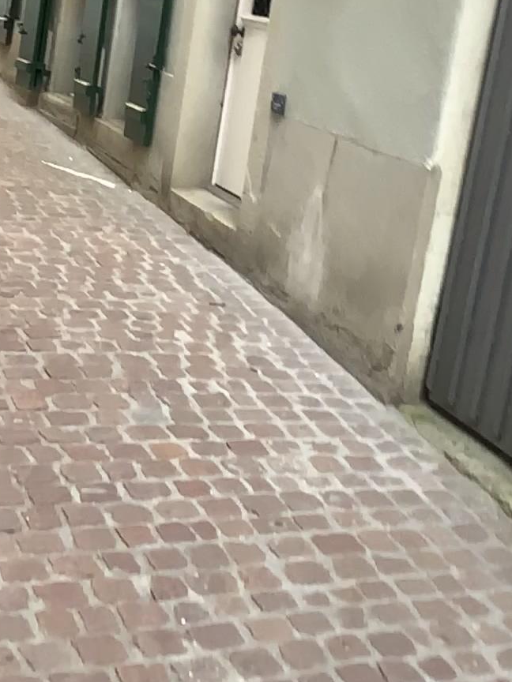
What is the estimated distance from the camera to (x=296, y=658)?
100 inches

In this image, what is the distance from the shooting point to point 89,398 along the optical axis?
3.64 meters

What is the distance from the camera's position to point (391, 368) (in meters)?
3.97

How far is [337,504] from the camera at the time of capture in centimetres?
323

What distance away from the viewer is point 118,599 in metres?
2.66

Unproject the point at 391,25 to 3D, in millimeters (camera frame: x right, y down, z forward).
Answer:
(444, -1040, 4041)

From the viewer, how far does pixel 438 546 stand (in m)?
3.10

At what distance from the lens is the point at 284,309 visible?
4803 mm

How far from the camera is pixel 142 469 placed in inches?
128

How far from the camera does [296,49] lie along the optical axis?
15.7 feet
